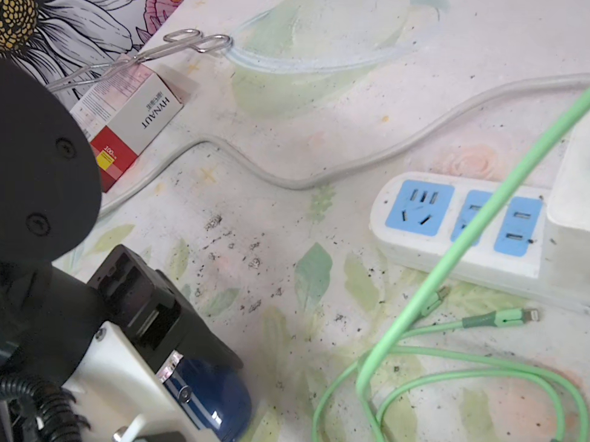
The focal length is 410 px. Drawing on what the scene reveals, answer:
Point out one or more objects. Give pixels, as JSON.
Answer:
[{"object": "green cable", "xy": [476, 375]}]

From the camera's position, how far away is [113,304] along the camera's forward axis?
20.7cm

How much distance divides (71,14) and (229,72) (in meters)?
0.29

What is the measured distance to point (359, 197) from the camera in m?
0.31

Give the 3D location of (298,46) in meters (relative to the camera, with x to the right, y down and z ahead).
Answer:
(0.007, -0.166, 0.461)

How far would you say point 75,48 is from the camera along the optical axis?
65.6 centimetres

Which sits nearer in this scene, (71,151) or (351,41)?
(71,151)

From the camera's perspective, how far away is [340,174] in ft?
1.08

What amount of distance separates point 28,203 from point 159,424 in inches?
3.46

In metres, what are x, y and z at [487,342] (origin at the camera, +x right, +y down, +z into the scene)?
(0.108, 0.064, 0.213)

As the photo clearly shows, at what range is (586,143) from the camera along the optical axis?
0.16 metres

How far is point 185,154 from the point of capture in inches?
17.89

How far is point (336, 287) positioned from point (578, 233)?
15.8 cm

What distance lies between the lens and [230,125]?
0.45 metres

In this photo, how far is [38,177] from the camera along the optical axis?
138 millimetres

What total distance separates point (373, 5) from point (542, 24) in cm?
17.0

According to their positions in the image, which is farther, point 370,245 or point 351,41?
point 351,41

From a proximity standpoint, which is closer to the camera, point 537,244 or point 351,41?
point 537,244
